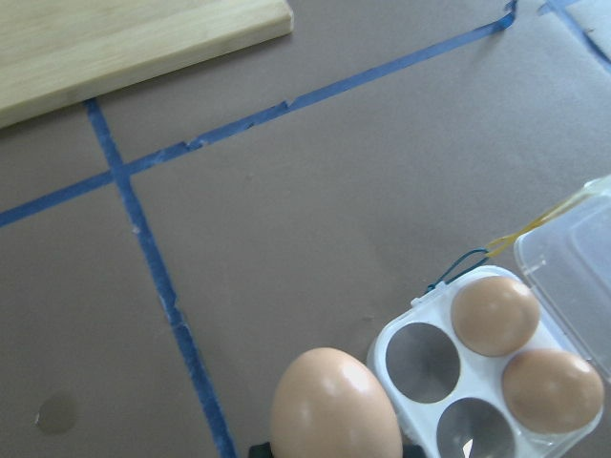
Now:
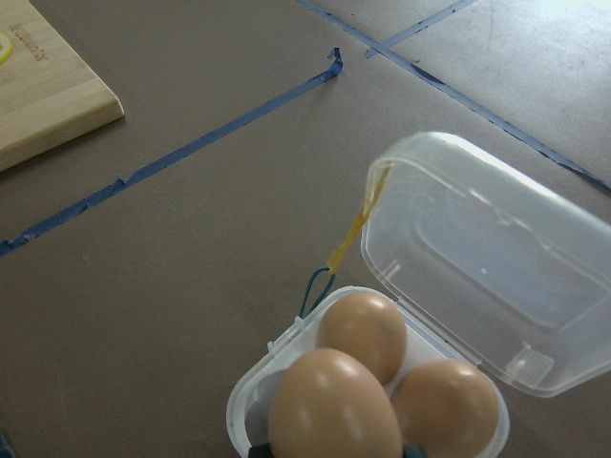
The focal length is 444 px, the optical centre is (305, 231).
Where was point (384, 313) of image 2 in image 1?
[528, 302]
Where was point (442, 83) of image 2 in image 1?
[609, 63]
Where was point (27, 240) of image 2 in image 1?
[201, 146]
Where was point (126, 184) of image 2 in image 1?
[289, 108]
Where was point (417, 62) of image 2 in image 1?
[591, 31]
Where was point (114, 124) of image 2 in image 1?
[281, 40]
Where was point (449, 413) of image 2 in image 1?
[560, 396]
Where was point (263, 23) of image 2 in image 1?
out of view
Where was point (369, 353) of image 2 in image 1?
[505, 332]
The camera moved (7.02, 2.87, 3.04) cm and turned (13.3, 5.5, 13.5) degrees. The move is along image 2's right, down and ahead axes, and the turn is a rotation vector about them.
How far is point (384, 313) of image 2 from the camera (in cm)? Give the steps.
Match in image 1: (528, 302)
Lens distortion: small
Corrected for the turn = (528, 302) rotated by (-13.3, -5.5, -13.5) degrees = (509, 356)
Parallax in x = 509 − 384 = 125 px
Pixels from centre = 509 − 305 = 204 px
Depth = (focal length × move right − pixels from centre × move ahead) ÷ parallax = (444 × 7.02 − 204 × 3.04) ÷ 125 = (3116.88 − 620.16) ÷ 125 = 2496.72 ÷ 125 = 20.0 cm
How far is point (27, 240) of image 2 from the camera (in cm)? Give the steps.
Match in image 1: (201, 146)
Lens distortion: small
Corrected for the turn = (201, 146) rotated by (-13.3, -5.5, -13.5) degrees = (151, 280)
Parallax in x = 151 − 27 = 124 px
Pixels from centre = 151 − 305 = -154 px
Depth = (focal length × move right − pixels from centre × move ahead) ÷ parallax = (444 × 7.02 − (-154) × 3.04) ÷ 124 = (3116.88 − (-468.16)) ÷ 124 = 3585.04 ÷ 124 = 28.9 cm
